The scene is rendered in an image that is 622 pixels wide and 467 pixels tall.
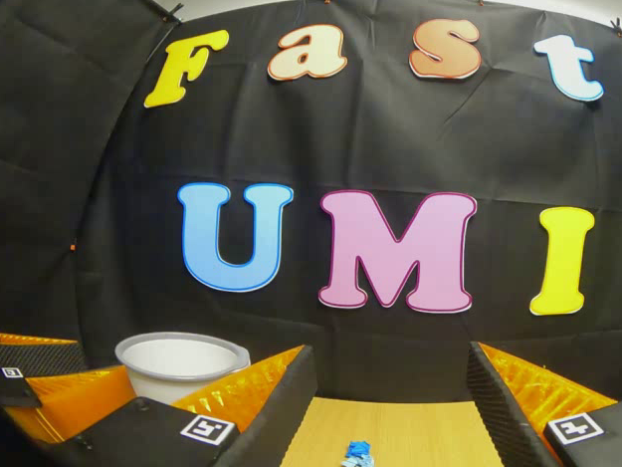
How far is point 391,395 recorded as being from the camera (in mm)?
645

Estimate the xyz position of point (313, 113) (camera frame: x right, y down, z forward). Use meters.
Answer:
(-0.004, -0.329, 0.725)

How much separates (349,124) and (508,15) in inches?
27.56

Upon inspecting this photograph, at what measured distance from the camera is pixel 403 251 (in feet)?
2.113

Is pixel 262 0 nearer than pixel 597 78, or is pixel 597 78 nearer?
pixel 597 78

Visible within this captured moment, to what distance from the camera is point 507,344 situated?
574 mm

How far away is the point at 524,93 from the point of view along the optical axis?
600mm

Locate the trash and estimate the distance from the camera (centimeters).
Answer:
(355,451), 43.8 centimeters

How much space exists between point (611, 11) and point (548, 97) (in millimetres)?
878

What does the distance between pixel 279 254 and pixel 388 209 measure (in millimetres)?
270

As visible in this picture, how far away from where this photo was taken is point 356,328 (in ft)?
2.195

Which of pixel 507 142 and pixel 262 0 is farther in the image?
pixel 262 0

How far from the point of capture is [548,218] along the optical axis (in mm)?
568

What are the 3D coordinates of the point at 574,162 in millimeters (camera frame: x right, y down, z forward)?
(630, -192, 557)

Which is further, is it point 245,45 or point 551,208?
point 245,45

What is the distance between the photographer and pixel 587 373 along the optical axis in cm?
49.9

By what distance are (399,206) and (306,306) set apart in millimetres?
326

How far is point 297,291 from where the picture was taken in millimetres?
708

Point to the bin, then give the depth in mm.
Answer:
(174, 361), 555 mm
